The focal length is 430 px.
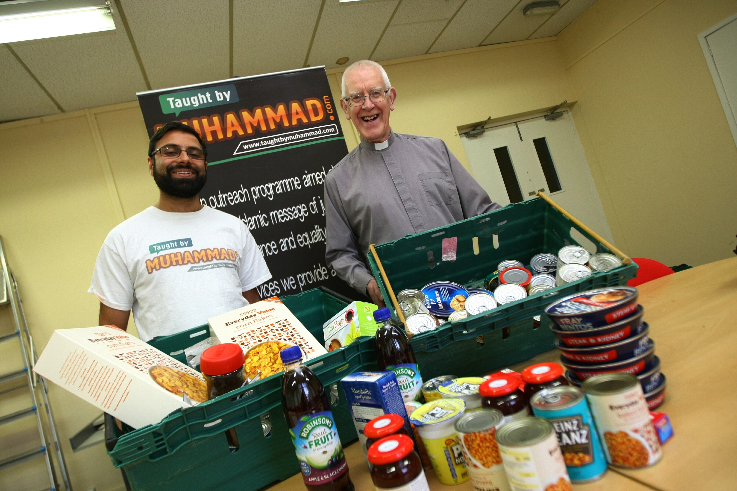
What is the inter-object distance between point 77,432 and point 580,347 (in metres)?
3.84

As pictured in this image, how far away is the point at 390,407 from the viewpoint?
32.1 inches

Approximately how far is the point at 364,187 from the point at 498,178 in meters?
3.25

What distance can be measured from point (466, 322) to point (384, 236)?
3.30 ft

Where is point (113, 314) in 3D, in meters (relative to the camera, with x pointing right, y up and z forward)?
(-1.02, -0.28, 1.73)

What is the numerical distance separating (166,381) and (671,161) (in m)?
5.04

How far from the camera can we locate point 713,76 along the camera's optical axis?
153 inches

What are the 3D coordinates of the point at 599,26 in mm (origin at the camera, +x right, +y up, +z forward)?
(2459, 2326, 4594)

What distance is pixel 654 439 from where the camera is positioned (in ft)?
2.20

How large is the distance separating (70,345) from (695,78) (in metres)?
5.14

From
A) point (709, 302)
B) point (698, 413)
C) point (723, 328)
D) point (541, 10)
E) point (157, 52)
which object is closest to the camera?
point (698, 413)

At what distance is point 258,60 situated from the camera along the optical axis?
147 inches

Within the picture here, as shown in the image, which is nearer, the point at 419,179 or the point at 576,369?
the point at 576,369

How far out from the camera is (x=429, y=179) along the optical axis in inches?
82.4

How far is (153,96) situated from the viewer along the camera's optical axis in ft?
8.13

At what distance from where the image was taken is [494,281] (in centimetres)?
152

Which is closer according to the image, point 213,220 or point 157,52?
point 213,220

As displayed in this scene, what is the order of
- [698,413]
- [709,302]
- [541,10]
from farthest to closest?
[541,10]
[709,302]
[698,413]

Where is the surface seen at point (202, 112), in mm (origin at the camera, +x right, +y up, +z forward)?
(-980, 787, 2549)

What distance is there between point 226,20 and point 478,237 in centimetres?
259

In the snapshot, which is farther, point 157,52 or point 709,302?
point 157,52

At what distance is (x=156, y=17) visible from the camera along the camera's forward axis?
2854 millimetres

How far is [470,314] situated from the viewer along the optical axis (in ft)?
4.11
